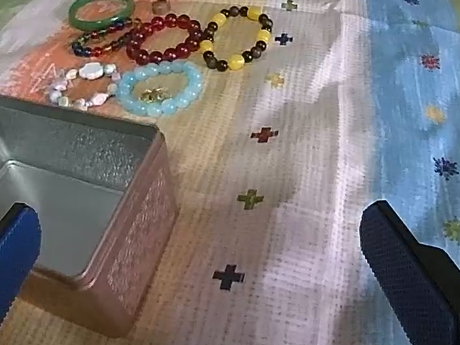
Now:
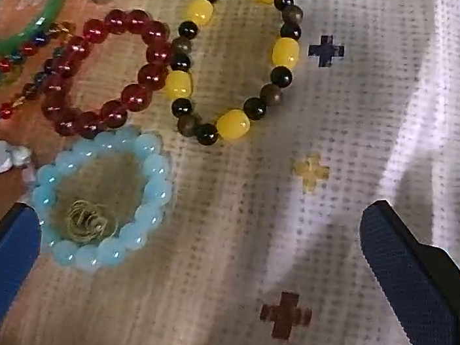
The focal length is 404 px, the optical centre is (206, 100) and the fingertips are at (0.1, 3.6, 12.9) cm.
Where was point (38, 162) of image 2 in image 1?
[122, 71]
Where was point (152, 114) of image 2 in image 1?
[192, 57]
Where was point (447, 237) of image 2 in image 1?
[348, 111]
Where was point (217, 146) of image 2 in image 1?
[227, 72]
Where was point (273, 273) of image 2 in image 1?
[256, 119]
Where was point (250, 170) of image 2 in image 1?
[244, 79]
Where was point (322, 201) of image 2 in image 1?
[281, 92]
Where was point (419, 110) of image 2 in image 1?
[330, 63]
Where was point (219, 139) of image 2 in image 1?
[228, 68]
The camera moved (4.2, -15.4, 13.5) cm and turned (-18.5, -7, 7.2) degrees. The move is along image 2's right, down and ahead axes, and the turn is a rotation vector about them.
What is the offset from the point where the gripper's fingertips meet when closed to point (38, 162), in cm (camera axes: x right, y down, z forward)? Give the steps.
Same point in image 1: (122, 71)
Lens distortion: significant, but it mostly cancels in the depth
Corrected for the turn = (122, 71) rotated by (18.5, 7, -7.2) degrees = (157, -57)
Parallax in y = -57 - 162 = -219 px
Pixels from centre = -57 - 100 = -157 px
Depth = (focal length * move down - pixels from centre * move ahead) / parallax = (404 * (-15.4) - (-157) * 13.5) / (-219) = (-6221.6 - (-2119.5)) / (-219) = -4102.1 / (-219) = 18.7 cm
Right of the camera ≈ -8.4 cm
Down from the camera ≈ 3.1 cm
From the fingertips = (right, down, depth) - fingertips = (-8.4, 3.1, 18.7) - (0.1, 3.6, 12.9) = (-8.5, -0.5, 5.8) cm
Between the fingers? no
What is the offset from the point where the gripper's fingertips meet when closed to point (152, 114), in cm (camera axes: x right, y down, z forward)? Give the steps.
Same point in image 1: (192, 57)
Lens distortion: small
Corrected for the turn = (192, 57) rotated by (18.5, 7, -7.2) degrees = (228, -86)
Parallax in y = -86 - 114 = -200 px
Pixels from centre = -86 - 100 = -186 px
Depth = (focal length * move down - pixels from centre * move ahead) / parallax = (404 * (-15.4) - (-186) * 13.5) / (-200) = (-6221.6 - (-2511)) / (-200) = -3710.6 / (-200) = 18.6 cm
Right of the camera = (x - centre x) * depth / focal length = (152 - 206) * 18.6 / 404 = -2.5 cm
Down from the camera = (y - centre y) * depth / focal length = (114 - 100) * 18.6 / 404 = 0.6 cm
From the fingertips = (right, down, depth) - fingertips = (-2.5, 0.6, 18.6) - (0.1, 3.6, 12.9) = (-2.6, -3.0, 5.7) cm
Between the fingers? no
